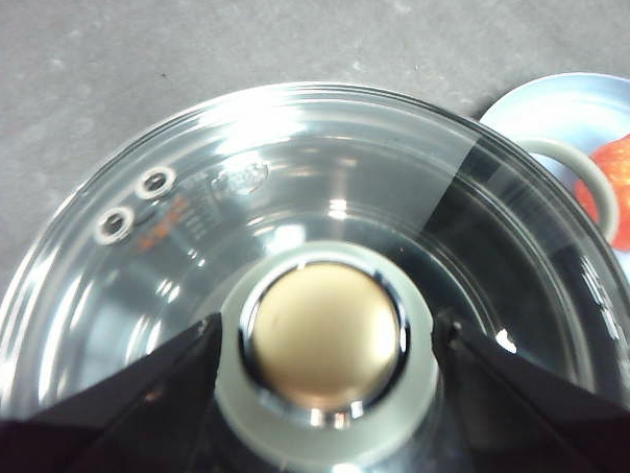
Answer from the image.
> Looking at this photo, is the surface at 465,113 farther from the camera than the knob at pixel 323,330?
yes
